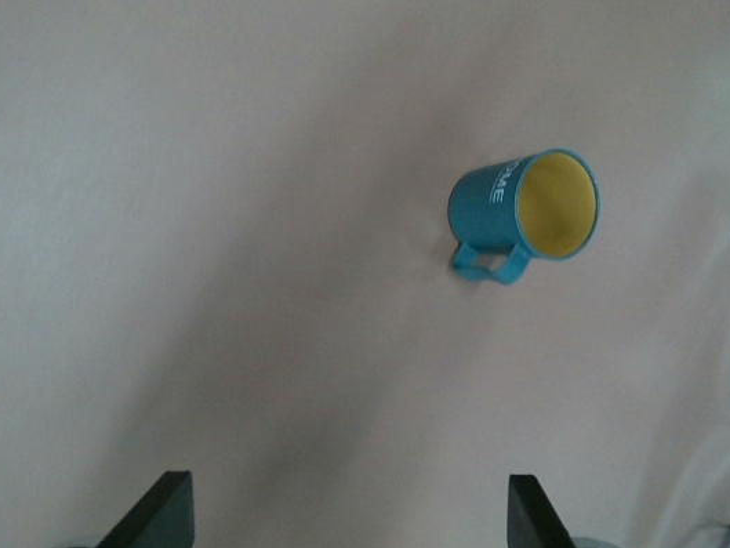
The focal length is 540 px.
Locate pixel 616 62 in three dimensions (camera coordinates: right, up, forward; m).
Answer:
(0.254, 0.214, 0.531)

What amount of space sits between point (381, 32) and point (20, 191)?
0.282m

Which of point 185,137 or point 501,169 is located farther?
point 501,169

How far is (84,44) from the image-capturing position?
347 millimetres

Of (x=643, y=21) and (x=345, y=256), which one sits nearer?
(x=345, y=256)

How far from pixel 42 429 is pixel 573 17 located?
0.557m

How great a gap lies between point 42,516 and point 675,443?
0.616 meters

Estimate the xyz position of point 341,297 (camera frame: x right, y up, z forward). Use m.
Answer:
(-0.018, -0.019, 0.423)

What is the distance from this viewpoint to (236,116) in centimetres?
38.6

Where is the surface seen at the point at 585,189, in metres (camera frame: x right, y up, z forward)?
(0.169, 0.065, 0.403)

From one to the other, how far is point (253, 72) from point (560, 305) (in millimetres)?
347

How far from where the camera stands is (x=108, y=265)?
0.357 meters

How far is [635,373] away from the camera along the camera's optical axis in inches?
22.09

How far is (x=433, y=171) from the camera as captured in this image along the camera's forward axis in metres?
0.452

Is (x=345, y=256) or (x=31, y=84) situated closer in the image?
(x=31, y=84)

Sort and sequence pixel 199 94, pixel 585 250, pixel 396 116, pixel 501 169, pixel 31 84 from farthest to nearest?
pixel 585 250 > pixel 396 116 > pixel 501 169 > pixel 199 94 > pixel 31 84

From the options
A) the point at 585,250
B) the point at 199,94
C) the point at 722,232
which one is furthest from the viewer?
the point at 722,232

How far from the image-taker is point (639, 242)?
555 mm

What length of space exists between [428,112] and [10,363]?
1.152 feet

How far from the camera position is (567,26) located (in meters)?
0.504

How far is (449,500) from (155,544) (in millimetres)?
392

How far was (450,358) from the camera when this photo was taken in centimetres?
46.6

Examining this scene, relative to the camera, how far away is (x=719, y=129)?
1.969 feet
